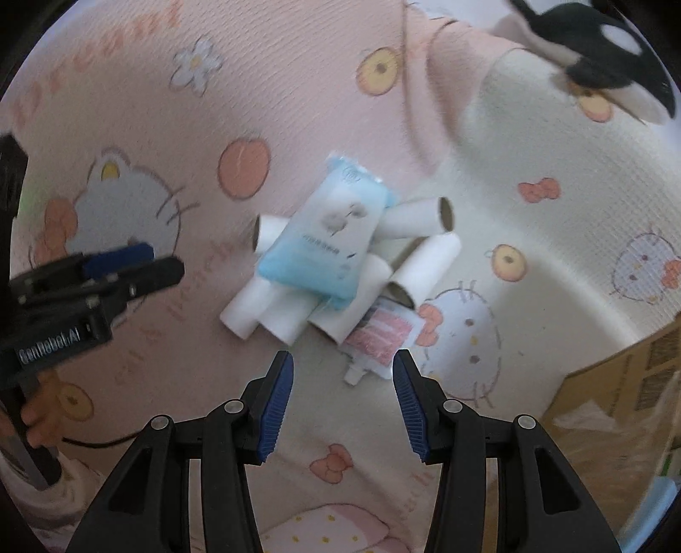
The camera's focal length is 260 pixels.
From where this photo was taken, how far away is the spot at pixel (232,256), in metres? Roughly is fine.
Approximately 0.31 metres.

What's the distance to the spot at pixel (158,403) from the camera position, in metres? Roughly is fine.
Approximately 0.23 metres.

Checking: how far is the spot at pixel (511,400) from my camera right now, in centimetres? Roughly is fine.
Approximately 22 centimetres.

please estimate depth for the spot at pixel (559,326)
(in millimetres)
Approximately 249 millimetres.

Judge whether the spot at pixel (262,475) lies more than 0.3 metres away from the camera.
No.

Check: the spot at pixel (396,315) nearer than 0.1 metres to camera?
No.

